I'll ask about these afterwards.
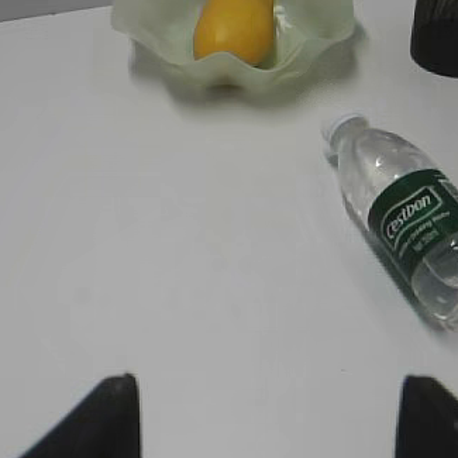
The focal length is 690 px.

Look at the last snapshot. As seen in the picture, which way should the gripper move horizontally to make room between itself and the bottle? left
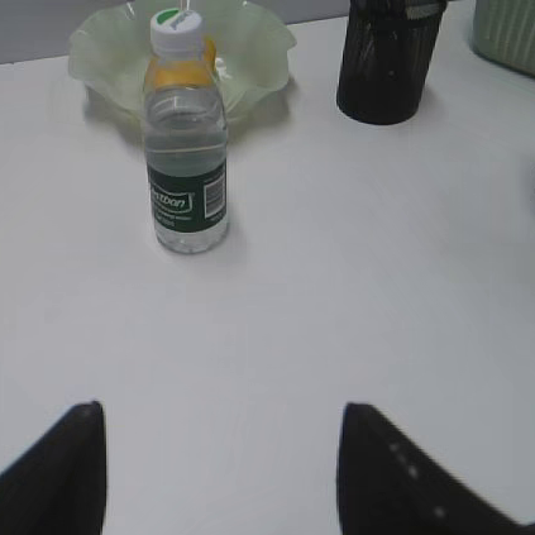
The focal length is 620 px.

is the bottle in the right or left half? left
